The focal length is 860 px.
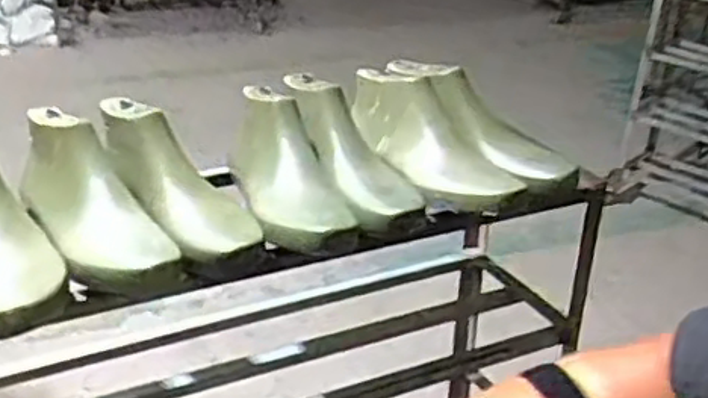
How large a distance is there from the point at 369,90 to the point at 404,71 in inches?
1.87

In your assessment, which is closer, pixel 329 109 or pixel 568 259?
pixel 329 109

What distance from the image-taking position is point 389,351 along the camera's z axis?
110.8cm

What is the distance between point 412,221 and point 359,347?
0.864ft

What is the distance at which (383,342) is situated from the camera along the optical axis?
1106 millimetres

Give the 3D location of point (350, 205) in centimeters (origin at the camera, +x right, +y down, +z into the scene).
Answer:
(-0.4, 0.6, 87.9)

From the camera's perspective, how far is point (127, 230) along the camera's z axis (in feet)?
2.603

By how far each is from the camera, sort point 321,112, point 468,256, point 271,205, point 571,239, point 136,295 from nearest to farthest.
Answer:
point 136,295
point 271,205
point 321,112
point 468,256
point 571,239

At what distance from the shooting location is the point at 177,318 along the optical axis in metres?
1.112

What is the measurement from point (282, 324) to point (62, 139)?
17.44 inches

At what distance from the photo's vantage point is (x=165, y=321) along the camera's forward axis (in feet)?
3.618

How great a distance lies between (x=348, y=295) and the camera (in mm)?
1211

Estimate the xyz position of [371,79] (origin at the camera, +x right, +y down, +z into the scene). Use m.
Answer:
(0.021, -0.144, 1.040)

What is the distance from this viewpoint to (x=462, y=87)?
99.8 centimetres

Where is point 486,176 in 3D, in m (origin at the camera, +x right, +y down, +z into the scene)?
(0.144, -0.025, 0.949)

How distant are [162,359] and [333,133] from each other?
0.404 m

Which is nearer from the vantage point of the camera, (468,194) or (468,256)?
(468,194)

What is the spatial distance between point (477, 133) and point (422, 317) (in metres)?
0.286

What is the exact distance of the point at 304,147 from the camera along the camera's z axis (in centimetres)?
92.7

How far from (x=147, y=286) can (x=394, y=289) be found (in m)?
0.520

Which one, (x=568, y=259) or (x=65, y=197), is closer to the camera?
(x=65, y=197)

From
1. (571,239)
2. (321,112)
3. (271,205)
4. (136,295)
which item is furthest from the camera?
(571,239)

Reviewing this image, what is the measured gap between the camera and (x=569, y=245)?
2777 millimetres
